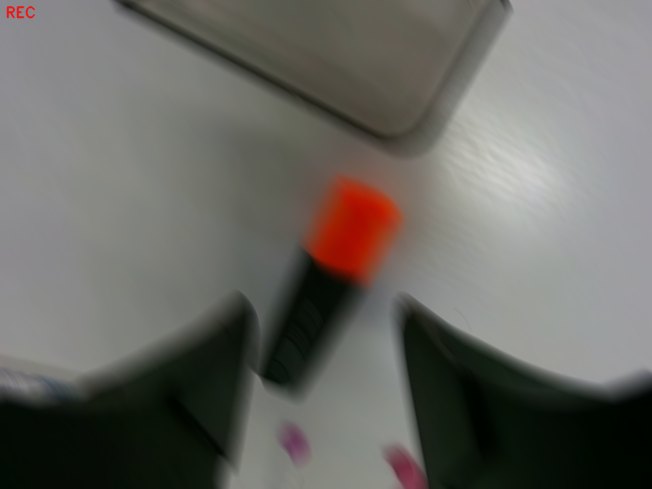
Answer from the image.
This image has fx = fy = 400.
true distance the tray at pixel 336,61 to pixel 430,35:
3 centimetres
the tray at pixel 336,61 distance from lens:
15 centimetres
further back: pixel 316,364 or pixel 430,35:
pixel 316,364
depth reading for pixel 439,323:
11 centimetres
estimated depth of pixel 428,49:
14 centimetres
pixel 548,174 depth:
15 centimetres
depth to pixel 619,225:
16 centimetres
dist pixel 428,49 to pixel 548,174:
7 centimetres
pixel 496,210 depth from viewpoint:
16 centimetres
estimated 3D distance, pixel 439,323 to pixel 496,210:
7 centimetres
